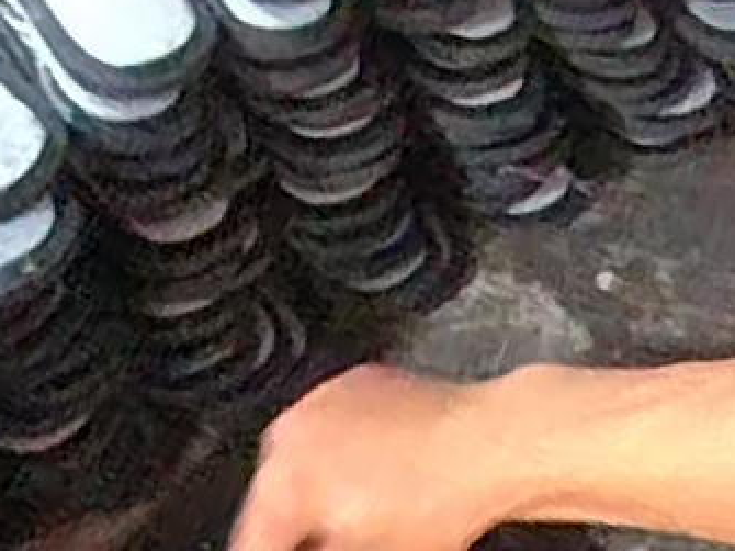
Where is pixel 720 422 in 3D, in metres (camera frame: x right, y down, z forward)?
(0.110, 0.046, 0.405)

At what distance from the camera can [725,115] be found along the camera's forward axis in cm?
72.5

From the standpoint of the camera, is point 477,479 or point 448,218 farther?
point 448,218

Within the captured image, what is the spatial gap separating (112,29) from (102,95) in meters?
0.028

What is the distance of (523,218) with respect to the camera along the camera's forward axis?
2.343 ft

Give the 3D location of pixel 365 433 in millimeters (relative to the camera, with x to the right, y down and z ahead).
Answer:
(0, 57, 485)

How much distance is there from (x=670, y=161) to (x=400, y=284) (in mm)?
170

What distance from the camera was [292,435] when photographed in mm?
499

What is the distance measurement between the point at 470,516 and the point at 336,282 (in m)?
0.226

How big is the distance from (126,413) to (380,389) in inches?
6.92

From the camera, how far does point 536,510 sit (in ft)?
1.506

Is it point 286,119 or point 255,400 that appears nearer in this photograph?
point 286,119

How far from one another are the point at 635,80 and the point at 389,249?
162mm

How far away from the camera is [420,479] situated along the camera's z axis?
1.547ft

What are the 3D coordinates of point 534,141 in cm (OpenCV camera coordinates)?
(8.8, -7.0, 68.2)

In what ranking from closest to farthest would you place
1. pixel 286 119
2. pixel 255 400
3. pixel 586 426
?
pixel 586 426
pixel 286 119
pixel 255 400

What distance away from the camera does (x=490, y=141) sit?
0.672m

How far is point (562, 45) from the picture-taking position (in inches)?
26.00

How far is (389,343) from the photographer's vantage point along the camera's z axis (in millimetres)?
702

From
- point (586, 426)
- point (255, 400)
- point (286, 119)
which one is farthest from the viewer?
point (255, 400)

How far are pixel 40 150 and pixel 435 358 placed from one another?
0.276m

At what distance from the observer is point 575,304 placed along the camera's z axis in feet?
2.304

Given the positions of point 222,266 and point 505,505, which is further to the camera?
point 222,266
